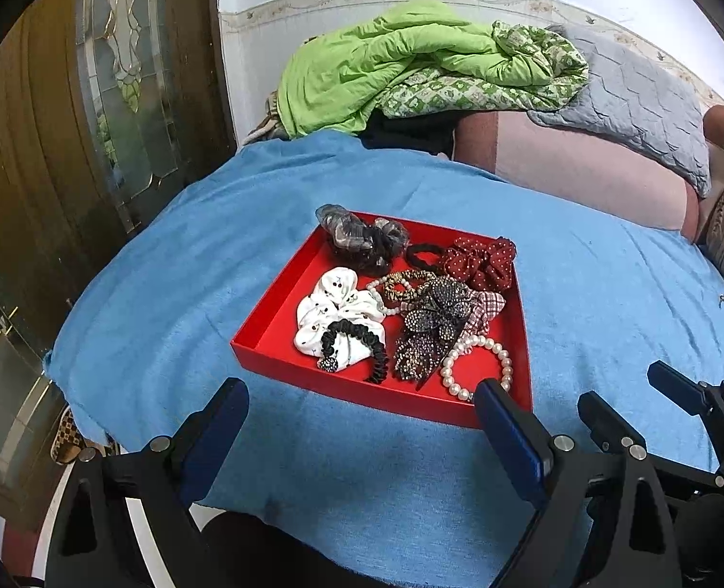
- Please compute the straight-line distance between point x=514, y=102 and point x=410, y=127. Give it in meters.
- 0.271 meters
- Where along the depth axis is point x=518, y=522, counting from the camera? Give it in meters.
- 0.138 meters
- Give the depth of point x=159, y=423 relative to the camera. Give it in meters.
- 0.192 meters
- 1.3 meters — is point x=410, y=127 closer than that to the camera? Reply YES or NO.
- YES
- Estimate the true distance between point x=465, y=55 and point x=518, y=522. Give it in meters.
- 0.845 meters
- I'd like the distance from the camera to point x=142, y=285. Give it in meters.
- 0.319 meters
